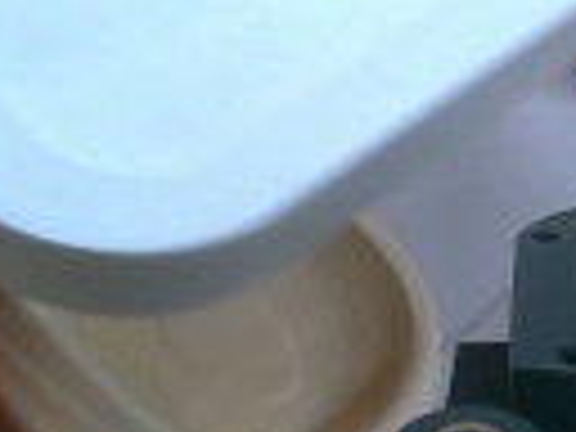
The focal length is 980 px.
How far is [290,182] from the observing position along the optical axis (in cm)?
10.2

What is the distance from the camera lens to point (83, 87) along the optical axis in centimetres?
10.6

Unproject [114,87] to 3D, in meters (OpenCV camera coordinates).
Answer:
(-0.016, -0.013, 0.107)

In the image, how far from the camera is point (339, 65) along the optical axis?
111 mm

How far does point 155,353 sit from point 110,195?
140 millimetres

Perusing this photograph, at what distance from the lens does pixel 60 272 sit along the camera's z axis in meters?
0.10

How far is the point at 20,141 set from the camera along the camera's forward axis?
0.10 meters

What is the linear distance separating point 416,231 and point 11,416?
12.5 centimetres

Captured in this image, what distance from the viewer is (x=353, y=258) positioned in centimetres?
23.5

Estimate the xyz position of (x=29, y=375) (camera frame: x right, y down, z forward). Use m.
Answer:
(-0.050, 0.033, 0.215)

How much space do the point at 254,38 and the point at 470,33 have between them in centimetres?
2.5

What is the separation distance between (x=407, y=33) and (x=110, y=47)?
3.2 centimetres

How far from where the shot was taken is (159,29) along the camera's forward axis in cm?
11.2

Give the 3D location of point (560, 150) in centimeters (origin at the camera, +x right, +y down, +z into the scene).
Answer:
(9.1, -2.3, 32.1)

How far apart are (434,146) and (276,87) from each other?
19mm

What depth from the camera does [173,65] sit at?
4.29 inches

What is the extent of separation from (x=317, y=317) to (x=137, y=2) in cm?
13.7

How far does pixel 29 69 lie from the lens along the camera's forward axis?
0.351ft
